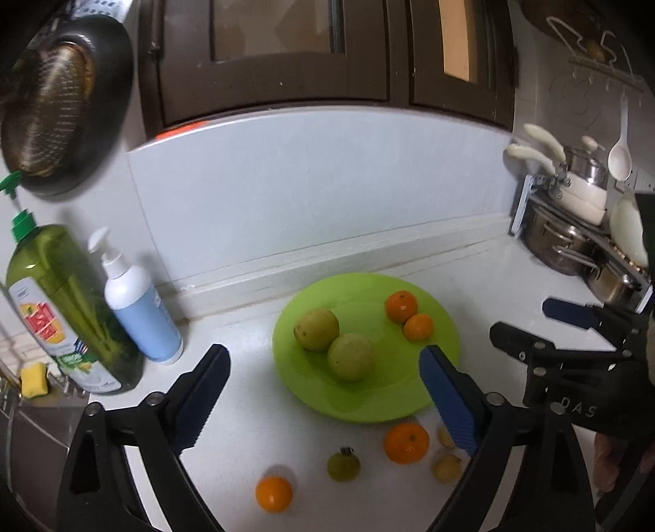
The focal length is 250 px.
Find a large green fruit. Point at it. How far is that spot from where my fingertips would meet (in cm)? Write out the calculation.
Where the fingertips would meet: pixel (324, 343), depth: about 13.1 cm
Large green fruit: pixel (317, 329), depth: about 26.1 cm
Ahead = object depth - fingertip depth = 26.1 - 13.1 = 13.0 cm
Right of the fingertips: about -0.7 cm
Down from the fingertips: about 2.0 cm
Straight-line distance = sqrt(ahead^2 + right^2 + down^2) = sqrt(13.0^2 + (-0.7)^2 + 2.0^2) = 13.2 cm
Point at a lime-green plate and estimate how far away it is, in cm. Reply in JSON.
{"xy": [394, 392], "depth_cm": 23.2}
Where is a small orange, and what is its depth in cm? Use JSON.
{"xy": [408, 440], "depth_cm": 17.0}
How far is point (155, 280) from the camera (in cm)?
29.6
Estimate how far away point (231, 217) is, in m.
0.29
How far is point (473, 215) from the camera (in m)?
0.45
